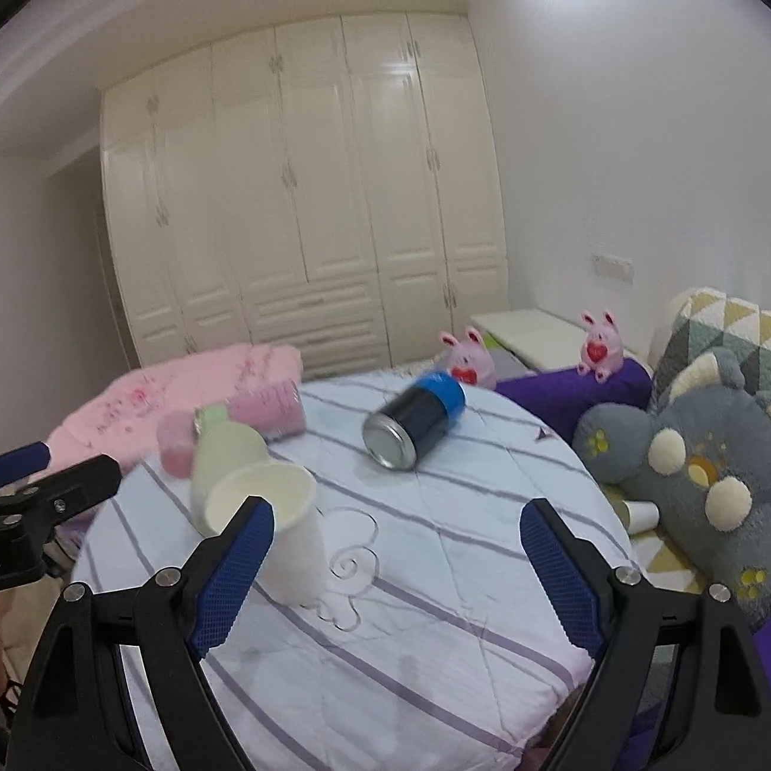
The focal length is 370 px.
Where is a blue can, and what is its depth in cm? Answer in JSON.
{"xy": [400, 435], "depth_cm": 33.7}
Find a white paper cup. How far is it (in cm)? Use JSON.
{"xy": [290, 574], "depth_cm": 20.7}
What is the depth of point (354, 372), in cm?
217.5
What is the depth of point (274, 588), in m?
0.21
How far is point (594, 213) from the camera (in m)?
1.13
